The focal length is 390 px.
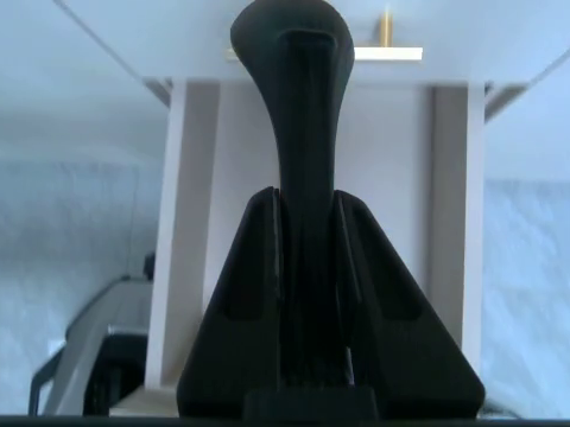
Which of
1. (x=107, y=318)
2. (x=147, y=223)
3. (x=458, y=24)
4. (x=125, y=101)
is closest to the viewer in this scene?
(x=458, y=24)

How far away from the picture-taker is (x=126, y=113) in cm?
54.6

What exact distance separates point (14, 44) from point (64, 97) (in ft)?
0.46

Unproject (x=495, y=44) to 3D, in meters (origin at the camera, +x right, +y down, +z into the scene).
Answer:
(0.192, -0.154, 0.354)

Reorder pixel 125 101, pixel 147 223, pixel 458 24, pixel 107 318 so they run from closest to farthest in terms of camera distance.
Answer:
pixel 458 24
pixel 125 101
pixel 107 318
pixel 147 223

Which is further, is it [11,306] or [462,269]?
[11,306]

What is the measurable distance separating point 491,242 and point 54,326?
1.14 metres

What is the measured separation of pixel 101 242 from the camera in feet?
3.41

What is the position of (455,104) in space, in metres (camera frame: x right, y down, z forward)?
(0.206, -0.132, 0.471)

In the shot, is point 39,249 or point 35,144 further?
point 39,249

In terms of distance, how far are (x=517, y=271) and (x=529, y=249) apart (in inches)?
2.21

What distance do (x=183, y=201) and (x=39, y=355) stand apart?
876 mm

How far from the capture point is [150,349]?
437 mm

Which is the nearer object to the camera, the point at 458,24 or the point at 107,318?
the point at 458,24

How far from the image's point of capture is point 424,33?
1.112 ft

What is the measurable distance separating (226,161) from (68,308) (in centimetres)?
74.4

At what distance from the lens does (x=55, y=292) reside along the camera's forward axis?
1.04 m

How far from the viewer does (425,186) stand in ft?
1.82

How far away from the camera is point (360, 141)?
0.56m

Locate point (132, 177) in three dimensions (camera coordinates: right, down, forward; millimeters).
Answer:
(-413, -98, 1039)

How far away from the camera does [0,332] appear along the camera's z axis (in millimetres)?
1042

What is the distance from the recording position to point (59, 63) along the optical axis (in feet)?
1.30

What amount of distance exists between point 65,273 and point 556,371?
1220mm
